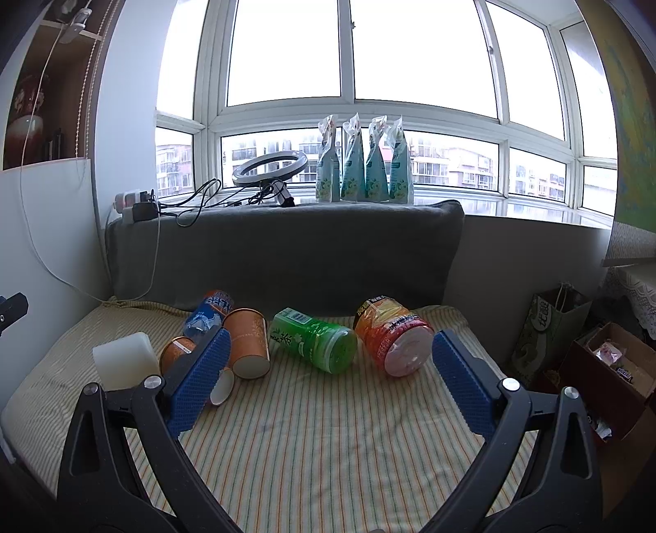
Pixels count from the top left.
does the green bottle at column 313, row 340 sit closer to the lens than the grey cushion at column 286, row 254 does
Yes
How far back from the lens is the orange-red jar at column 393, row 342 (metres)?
Close to 0.279 m.
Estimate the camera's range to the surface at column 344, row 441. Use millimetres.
215 mm or so.
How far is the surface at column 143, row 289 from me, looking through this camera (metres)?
The surface at column 143, row 289 sits about 0.494 m away.
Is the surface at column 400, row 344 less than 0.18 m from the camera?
No
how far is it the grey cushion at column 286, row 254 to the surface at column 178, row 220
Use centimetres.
approx 24.3 cm
